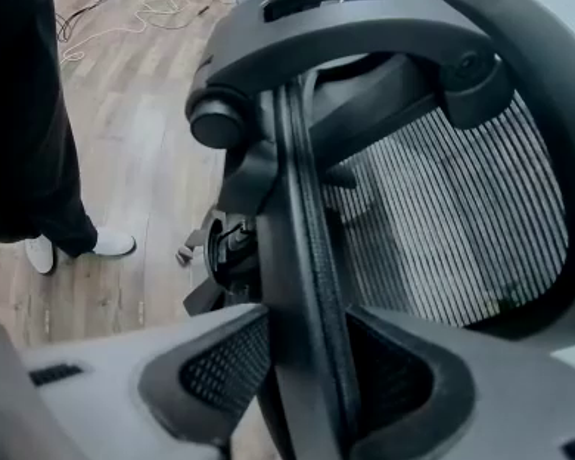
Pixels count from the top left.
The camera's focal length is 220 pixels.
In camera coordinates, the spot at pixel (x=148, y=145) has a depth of 104.2 centimetres.
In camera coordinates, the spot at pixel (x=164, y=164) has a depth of 106.3 centimetres.
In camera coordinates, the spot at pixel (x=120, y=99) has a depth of 101.4 centimetres.
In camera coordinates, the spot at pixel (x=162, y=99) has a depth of 115.2 centimetres.
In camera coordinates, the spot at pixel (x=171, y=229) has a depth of 100.4 centimetres.
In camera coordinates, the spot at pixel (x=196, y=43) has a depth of 142.0 centimetres.
